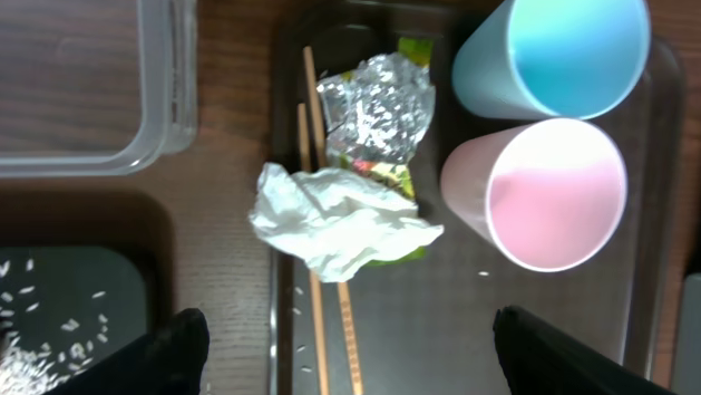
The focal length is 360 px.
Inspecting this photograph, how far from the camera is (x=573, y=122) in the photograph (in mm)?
171

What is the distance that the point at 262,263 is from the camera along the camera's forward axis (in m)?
0.244

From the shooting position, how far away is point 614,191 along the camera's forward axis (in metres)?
0.182

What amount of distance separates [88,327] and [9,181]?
9.9 centimetres

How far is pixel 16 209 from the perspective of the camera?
0.216 meters

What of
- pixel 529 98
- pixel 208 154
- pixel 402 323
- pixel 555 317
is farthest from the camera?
pixel 555 317

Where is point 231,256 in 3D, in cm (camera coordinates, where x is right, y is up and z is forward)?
(-7.9, -3.9, 24.0)

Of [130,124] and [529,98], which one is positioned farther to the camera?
[130,124]

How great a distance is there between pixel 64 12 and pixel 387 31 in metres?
0.192

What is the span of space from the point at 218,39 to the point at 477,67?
157mm

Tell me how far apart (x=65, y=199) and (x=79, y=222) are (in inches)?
0.64

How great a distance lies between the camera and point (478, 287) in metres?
0.268

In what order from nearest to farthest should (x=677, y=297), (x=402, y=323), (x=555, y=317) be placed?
(x=402, y=323), (x=555, y=317), (x=677, y=297)

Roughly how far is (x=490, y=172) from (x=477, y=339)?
0.160 m

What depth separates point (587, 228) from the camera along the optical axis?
18.8cm

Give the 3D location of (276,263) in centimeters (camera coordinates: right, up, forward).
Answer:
(-4.9, -4.4, 24.0)

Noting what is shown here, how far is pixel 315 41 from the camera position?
0.754ft

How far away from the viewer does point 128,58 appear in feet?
0.710

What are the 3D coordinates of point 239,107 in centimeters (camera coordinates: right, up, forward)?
(-7.1, 5.7, 23.0)

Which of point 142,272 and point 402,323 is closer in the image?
point 142,272

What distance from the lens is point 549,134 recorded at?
0.588 ft

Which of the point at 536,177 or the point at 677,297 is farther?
the point at 677,297

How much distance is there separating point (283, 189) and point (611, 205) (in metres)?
0.175
